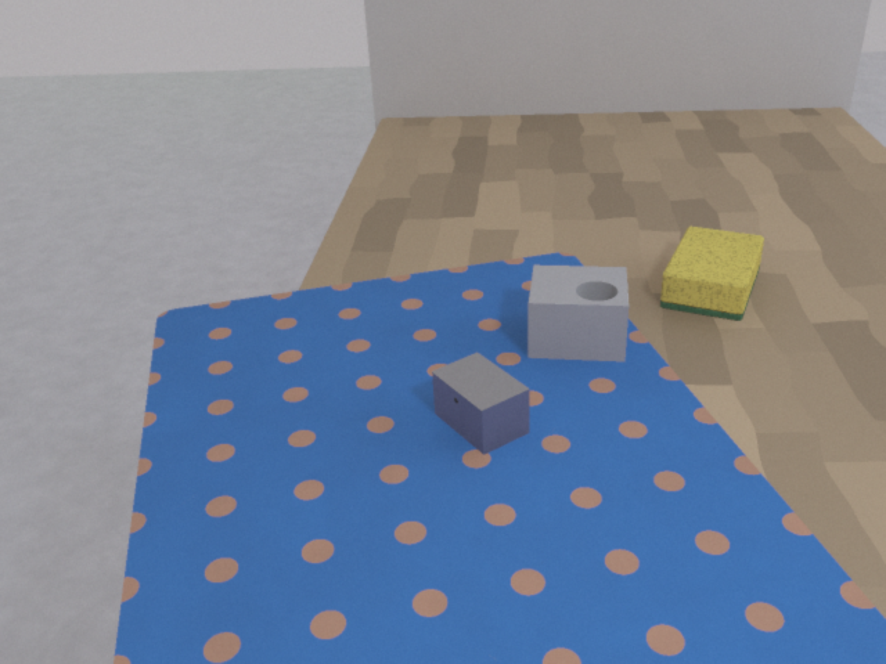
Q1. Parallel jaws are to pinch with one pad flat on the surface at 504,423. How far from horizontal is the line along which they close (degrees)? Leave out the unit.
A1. 0

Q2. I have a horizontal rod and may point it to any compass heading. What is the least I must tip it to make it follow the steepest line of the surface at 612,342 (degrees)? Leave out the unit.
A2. 90

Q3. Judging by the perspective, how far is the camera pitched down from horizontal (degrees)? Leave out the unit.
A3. 31

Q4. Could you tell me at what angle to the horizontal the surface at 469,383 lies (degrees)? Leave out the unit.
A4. 0

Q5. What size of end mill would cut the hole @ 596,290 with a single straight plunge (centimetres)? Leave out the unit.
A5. 3.3

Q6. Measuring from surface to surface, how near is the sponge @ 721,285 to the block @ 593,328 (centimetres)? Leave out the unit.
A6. 4.2

